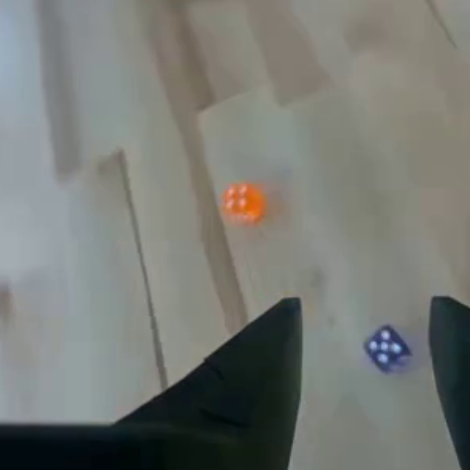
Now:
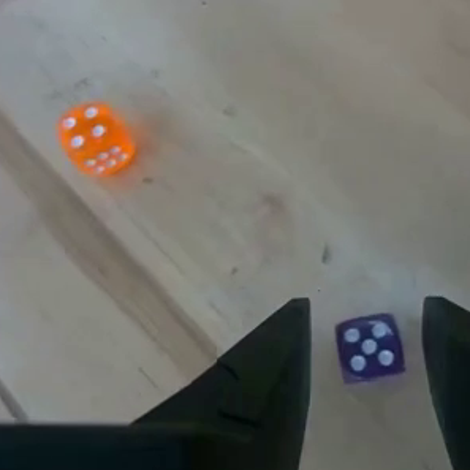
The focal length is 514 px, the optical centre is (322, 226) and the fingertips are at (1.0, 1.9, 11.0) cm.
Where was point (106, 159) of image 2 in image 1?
[243, 216]
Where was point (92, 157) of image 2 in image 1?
[236, 213]
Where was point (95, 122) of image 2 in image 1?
[242, 196]
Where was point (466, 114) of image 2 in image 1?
[452, 270]
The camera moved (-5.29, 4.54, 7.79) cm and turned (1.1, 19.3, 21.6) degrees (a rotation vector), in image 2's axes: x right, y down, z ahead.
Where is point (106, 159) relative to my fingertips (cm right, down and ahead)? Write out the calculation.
In image 1: (243, 216)
Lens distortion: small
With the camera's turn undone = (243, 216) rotated by (-1.1, -19.3, -21.6) degrees = (57, 294)
Shift in y = 294 − 159 = 135 px
Pixels from centre = 294 − 226 = 68 px
Depth = (focal length × move down − pixels from centre × move ahead) ÷ shift = (514 × 4.54 − 68 × 7.79) ÷ 135 = (2333.56 − 529.72) ÷ 135 = 1803.84 ÷ 135 = 13.4 cm
Right of the camera = (x − centre x) × depth ÷ focal length = (106 − 322) × 13.4 ÷ 514 = -5.6 cm
Down from the camera = (y − centre y) × depth ÷ focal length = (159 − 226) × 13.4 ÷ 514 = -1.7 cm
Offset = (right, down, depth) − fingertips = (-5.6, -1.7, 13.4) − (1.0, 1.9, 11.0) = (-6.6, -3.6, 2.4) cm
Would closing now pinch that exact spot? no
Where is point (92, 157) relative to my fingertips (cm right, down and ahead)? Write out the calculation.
In image 1: (236, 213)
Lens distortion: small
With the camera's turn undone = (236, 213) rotated by (-1.1, -19.3, -21.6) degrees = (47, 294)
Shift in y = 294 − 157 = 137 px
Pixels from centre = 294 − 226 = 68 px
Depth = (focal length × move down − pixels from centre × move ahead) ÷ shift = (514 × 4.54 − 68 × 7.79) ÷ 137 = (2333.56 − 529.72) ÷ 137 = 1803.84 ÷ 137 = 13.2 cm
Right of the camera = (x − centre x) × depth ÷ focal length = (92 − 322) × 13.2 ÷ 514 = -5.9 cm
Down from the camera = (y − centre y) × depth ÷ focal length = (157 − 226) × 13.2 ÷ 514 = -1.8 cm
Offset = (right, down, depth) − fingertips = (-5.9, -1.8, 13.2) − (1.0, 1.9, 11.0) = (-6.9, -3.7, 2.2) cm
Would closing now pinch that exact spot? no
